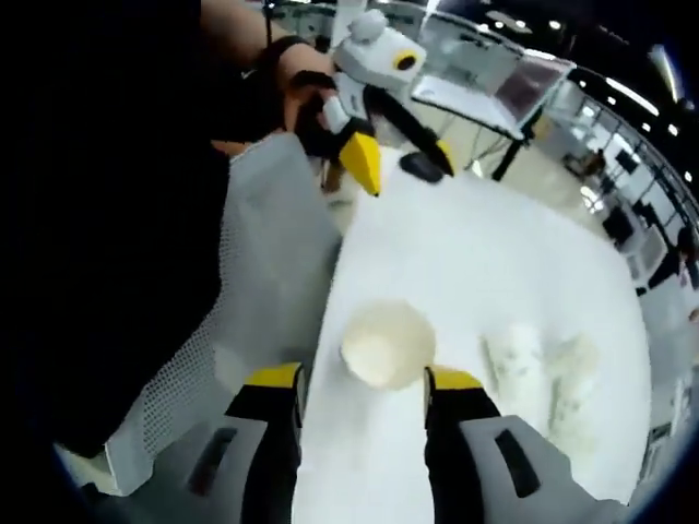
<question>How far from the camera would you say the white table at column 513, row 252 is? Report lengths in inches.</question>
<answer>14.7 in</answer>
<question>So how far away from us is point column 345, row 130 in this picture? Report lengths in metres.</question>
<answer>0.160 m</answer>
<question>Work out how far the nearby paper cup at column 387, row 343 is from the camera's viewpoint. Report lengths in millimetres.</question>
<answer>173 mm</answer>
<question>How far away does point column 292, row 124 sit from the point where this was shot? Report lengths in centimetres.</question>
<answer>21.0 cm</answer>
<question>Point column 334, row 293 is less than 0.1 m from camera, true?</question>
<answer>Nope</answer>
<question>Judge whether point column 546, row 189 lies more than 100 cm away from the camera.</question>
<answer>Yep</answer>
